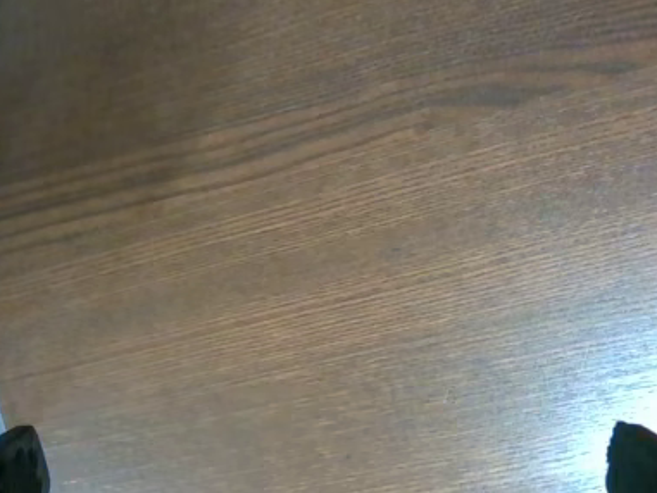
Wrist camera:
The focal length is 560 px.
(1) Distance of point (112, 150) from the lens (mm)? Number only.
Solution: 295
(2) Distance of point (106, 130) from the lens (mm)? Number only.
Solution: 295
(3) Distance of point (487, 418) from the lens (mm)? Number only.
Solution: 283
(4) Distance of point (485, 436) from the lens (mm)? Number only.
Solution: 283
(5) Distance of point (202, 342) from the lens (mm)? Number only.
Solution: 295
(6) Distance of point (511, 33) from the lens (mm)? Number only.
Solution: 276
